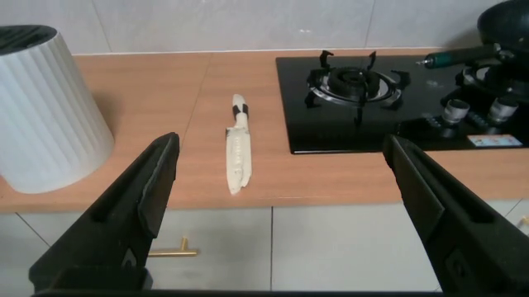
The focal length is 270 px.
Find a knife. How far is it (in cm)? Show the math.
Location: (238, 153)
Endpoints: (226, 144), (250, 144)
Span in pixels = 250 - 226 = 24 px
True span ≈ 4.3 cm
Depth = focal length · true span / span in pixels = 270 · 4.3 / 24 = 48.4 cm
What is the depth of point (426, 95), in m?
0.617
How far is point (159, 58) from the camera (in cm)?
77.6
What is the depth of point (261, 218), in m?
0.457
